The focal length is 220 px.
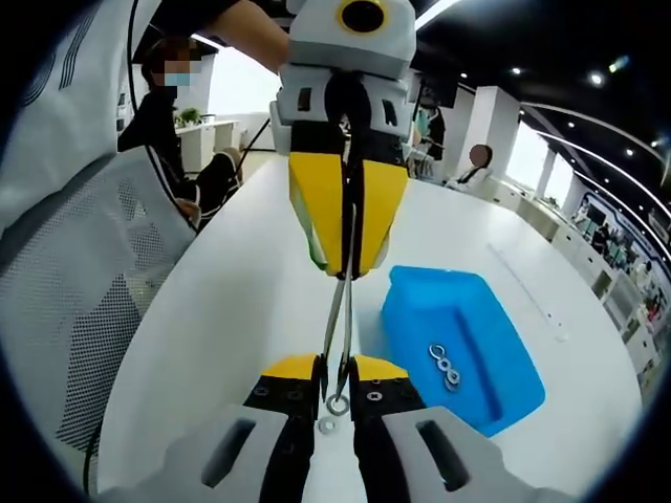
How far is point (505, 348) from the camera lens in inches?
6.23

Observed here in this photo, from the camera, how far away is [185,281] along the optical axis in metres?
0.207

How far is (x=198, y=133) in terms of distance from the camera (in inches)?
93.12

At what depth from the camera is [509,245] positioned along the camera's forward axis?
471mm

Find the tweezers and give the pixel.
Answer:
[348,316]

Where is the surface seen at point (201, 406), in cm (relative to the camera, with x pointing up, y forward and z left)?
(-11.1, 11.2, 10.1)

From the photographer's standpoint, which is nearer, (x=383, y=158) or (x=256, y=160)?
(x=383, y=158)

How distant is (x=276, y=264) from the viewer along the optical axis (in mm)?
262

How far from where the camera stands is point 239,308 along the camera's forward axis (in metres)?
0.198

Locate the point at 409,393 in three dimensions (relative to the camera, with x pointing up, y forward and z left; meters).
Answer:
(-0.052, 0.069, -0.027)

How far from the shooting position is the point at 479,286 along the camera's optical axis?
21.8cm

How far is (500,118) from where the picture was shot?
2634 millimetres

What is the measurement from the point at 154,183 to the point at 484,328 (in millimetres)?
437

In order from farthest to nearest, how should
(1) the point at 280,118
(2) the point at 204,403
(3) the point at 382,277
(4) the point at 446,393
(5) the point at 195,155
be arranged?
(5) the point at 195,155 → (3) the point at 382,277 → (4) the point at 446,393 → (2) the point at 204,403 → (1) the point at 280,118

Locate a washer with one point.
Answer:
[338,402]

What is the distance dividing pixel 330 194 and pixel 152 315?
0.217 m

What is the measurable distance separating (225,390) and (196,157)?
11.623 feet

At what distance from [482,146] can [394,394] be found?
2361 millimetres

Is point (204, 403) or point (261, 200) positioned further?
point (261, 200)
